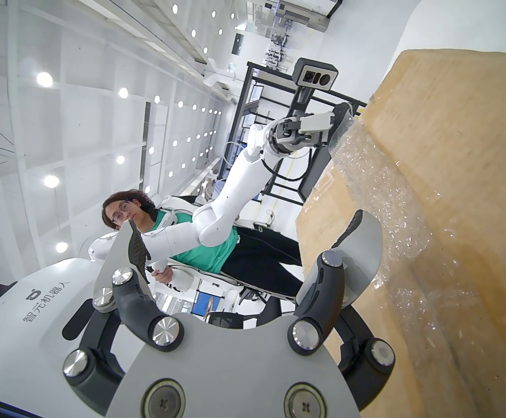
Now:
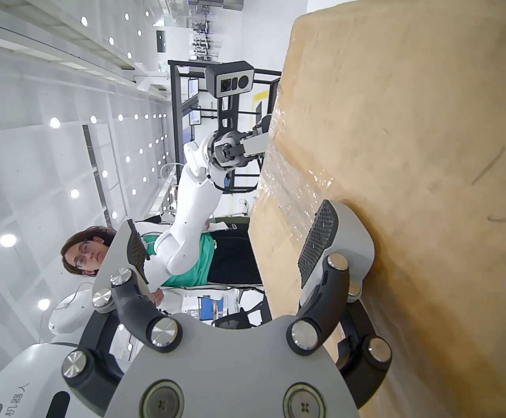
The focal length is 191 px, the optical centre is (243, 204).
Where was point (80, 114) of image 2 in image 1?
[147, 91]
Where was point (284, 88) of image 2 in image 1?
[377, 98]
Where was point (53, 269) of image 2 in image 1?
[80, 219]
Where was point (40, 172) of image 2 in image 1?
[99, 131]
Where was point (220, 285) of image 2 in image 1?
[231, 279]
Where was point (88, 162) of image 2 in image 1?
[140, 136]
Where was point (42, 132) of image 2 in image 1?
[110, 98]
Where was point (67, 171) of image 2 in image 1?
[121, 138]
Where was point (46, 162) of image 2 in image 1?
[106, 124]
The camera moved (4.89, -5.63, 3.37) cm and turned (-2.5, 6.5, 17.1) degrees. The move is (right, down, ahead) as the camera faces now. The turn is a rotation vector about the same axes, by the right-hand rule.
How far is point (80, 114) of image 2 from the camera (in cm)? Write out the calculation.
Match in image 1: (147, 91)
Lens distortion: too large to triangulate
Depth ≈ 378.3 cm
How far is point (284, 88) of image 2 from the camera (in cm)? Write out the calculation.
Match in image 1: (377, 98)
Lens distortion: too large to triangulate
Depth ≈ 16.6 cm
